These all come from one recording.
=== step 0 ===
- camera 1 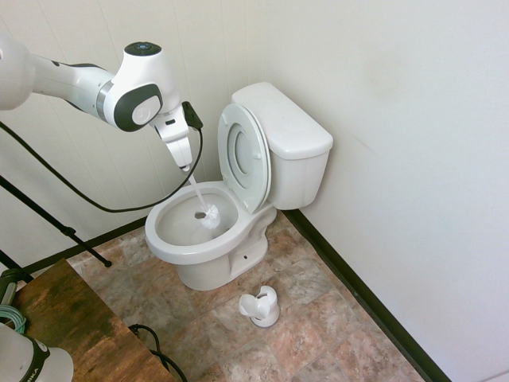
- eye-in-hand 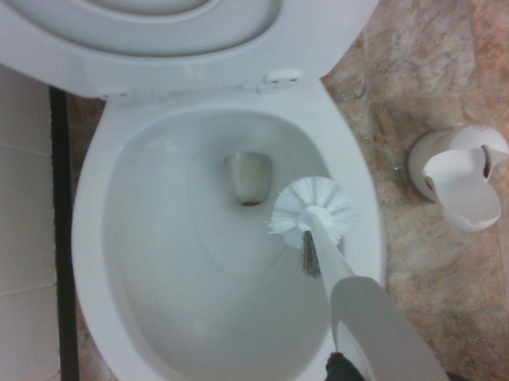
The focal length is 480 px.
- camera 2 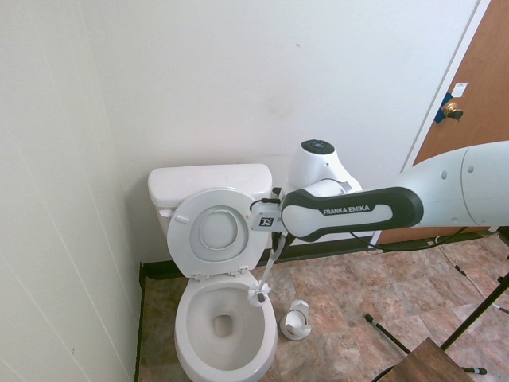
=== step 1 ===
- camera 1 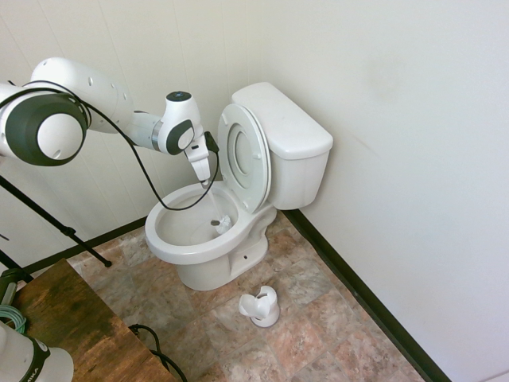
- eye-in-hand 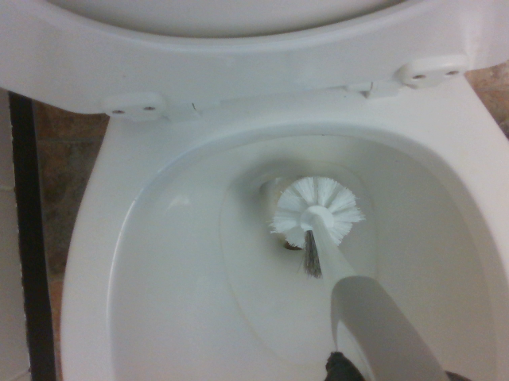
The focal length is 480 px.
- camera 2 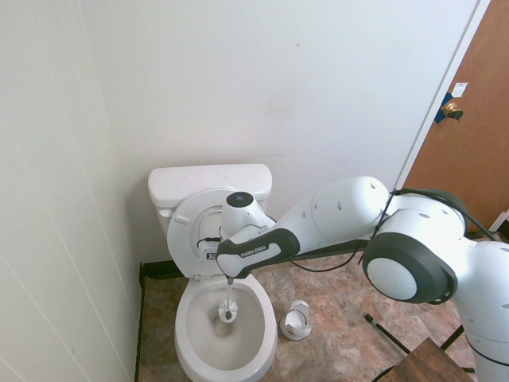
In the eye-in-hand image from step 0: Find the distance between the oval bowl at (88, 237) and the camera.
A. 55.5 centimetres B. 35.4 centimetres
A

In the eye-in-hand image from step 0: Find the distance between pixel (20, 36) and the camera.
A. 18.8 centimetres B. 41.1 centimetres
B

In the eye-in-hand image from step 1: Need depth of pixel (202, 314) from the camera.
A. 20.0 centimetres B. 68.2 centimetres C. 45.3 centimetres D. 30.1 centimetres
C

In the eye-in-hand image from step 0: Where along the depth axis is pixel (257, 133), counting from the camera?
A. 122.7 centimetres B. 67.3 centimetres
B

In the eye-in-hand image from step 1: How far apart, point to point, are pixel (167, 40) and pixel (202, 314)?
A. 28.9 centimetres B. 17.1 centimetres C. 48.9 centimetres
A

